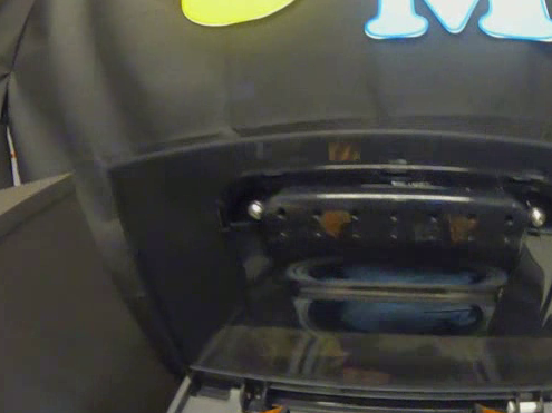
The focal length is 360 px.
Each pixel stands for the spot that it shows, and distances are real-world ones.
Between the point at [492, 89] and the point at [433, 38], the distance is 162 mm.
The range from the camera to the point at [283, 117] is 711 mm.
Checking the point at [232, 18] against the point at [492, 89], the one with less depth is the point at [492, 89].
